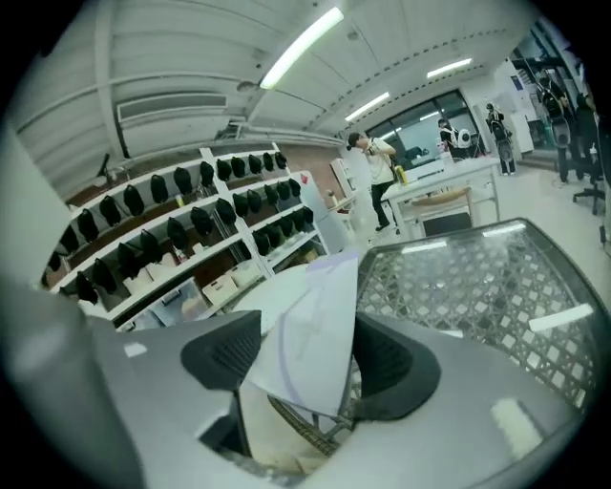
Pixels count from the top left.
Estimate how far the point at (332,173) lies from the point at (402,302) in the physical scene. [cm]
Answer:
My estimate is 434 centimetres.
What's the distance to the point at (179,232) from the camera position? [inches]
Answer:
35 inches or so.
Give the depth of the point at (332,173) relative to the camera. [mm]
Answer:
It's about 3996 millimetres away.
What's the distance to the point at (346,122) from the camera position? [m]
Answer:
That's 3.48 metres.
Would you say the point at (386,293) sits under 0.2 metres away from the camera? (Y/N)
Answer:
N
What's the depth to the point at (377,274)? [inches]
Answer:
Roughly 18 inches from the viewpoint.
